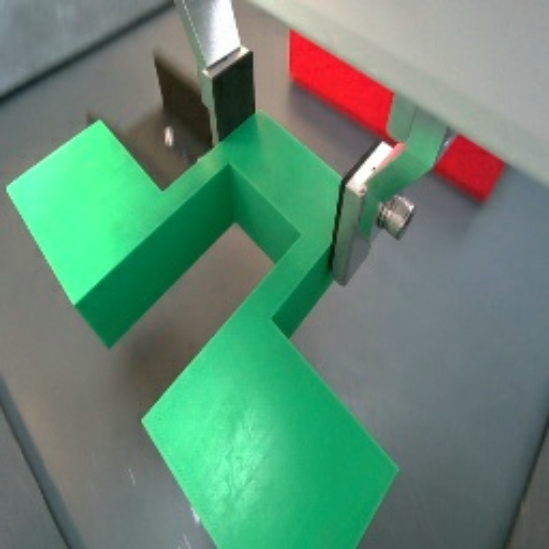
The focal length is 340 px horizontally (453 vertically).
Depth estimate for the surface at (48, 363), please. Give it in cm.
23.8cm
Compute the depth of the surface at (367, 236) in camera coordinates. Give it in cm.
12.4cm
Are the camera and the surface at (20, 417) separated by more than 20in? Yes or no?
no
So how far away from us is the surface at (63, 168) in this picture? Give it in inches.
5.9in
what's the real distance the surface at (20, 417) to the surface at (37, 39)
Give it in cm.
34.2cm
